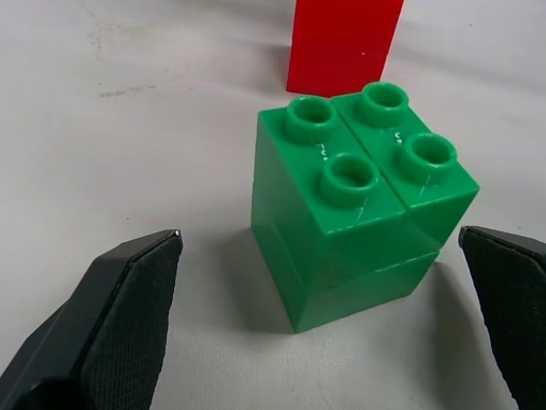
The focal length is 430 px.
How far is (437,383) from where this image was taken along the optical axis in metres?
0.087

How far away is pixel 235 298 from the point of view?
98 mm

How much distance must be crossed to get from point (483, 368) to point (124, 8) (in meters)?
0.183

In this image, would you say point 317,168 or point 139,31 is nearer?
point 317,168

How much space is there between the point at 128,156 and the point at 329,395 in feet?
0.279

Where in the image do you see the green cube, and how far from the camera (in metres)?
(355, 205), 0.074 metres

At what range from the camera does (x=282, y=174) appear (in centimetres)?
8.3

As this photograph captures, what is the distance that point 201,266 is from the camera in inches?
4.04

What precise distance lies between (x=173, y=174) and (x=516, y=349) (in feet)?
0.305

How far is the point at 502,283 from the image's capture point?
0.271 ft

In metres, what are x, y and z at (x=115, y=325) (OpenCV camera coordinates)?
(-0.023, 0.018, 0.062)

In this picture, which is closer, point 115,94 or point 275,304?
point 275,304

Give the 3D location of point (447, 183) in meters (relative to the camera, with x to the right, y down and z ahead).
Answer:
(0.033, -0.004, 0.079)

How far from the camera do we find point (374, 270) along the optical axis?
83 mm

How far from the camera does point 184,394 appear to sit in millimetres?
83

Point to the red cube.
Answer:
(344,22)

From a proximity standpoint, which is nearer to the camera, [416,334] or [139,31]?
[416,334]

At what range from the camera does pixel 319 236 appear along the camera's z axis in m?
0.072
